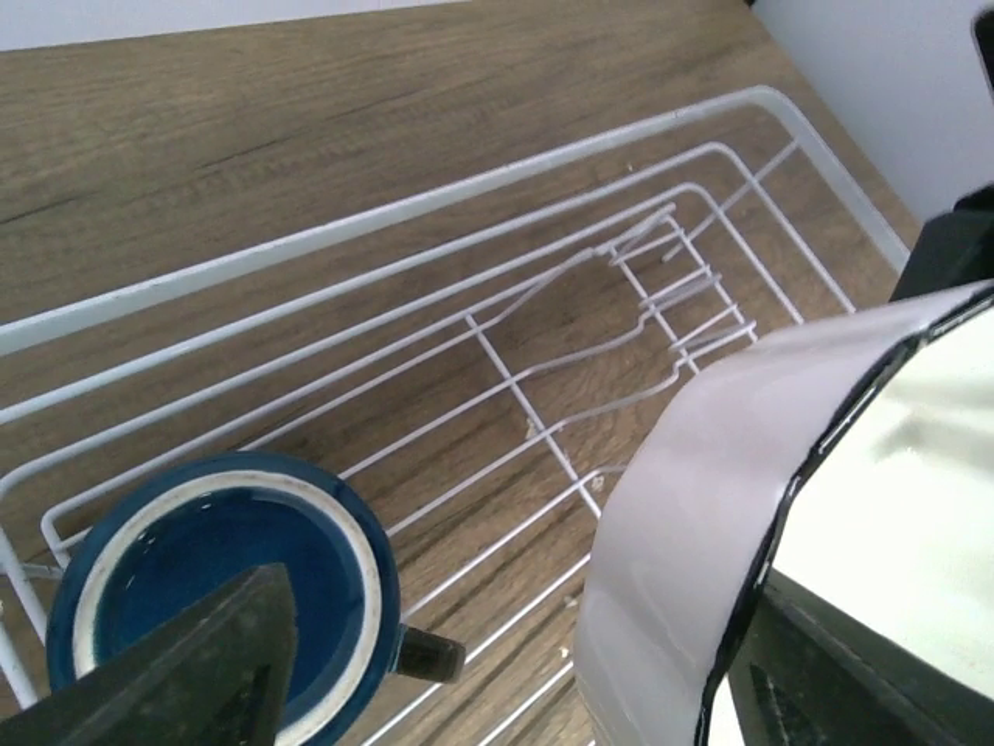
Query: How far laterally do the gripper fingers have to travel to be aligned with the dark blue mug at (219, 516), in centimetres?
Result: left by 7.3
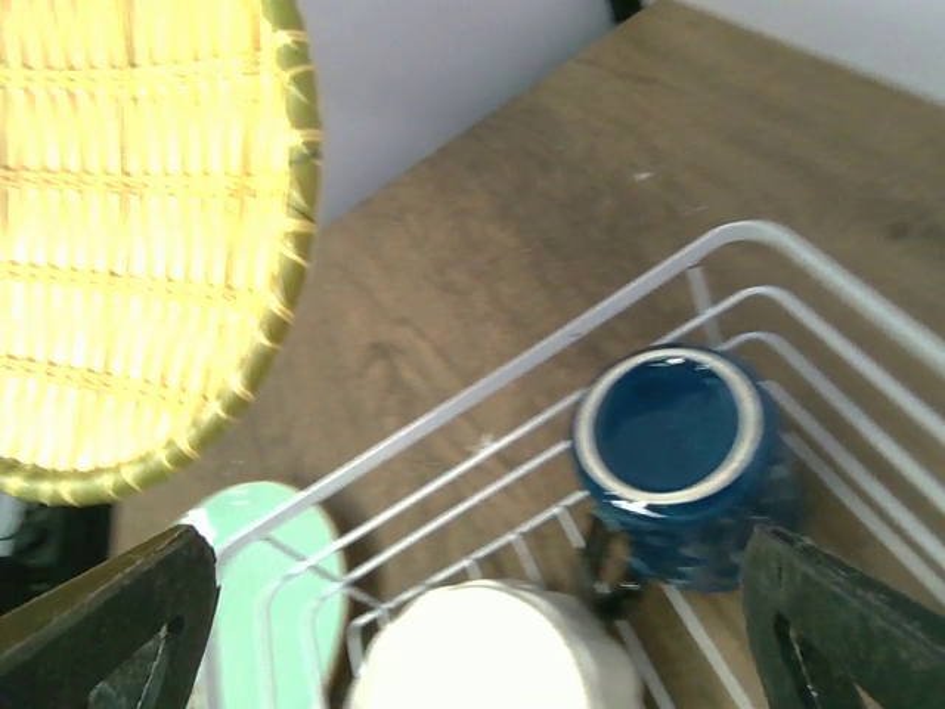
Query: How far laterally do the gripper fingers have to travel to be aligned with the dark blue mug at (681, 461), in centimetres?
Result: right by 7.8
